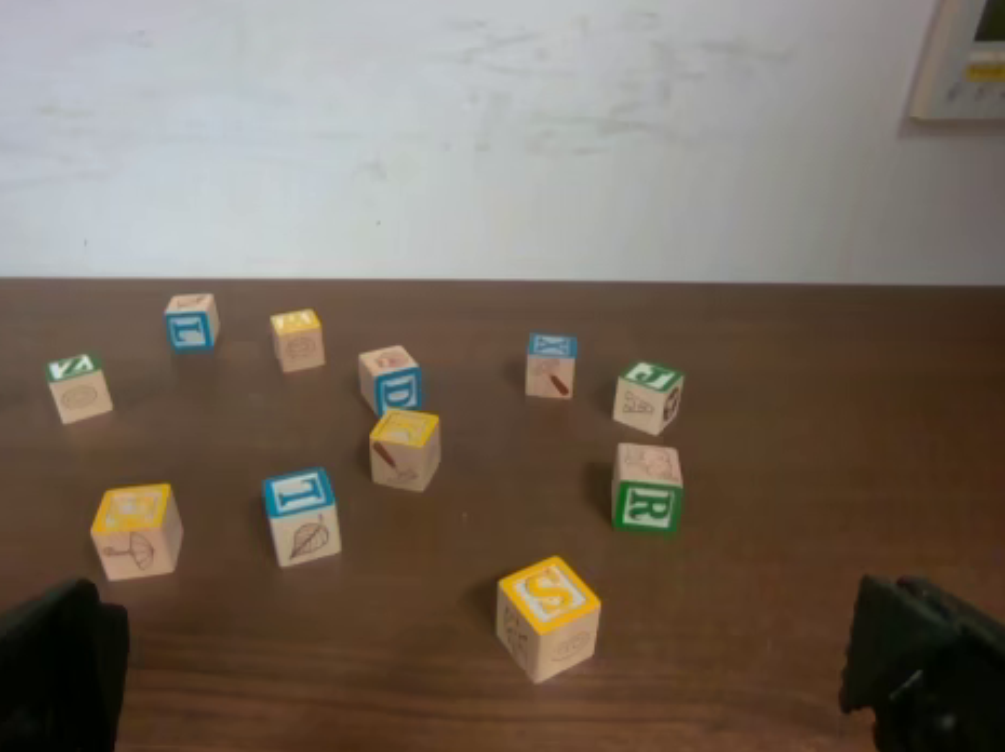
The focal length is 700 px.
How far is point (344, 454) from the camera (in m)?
0.403
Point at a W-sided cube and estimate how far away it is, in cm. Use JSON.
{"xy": [651, 381], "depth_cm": 41.1}
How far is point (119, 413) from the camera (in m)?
0.443
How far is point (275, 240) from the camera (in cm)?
61.2
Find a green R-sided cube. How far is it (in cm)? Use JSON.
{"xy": [645, 495], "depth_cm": 33.6}
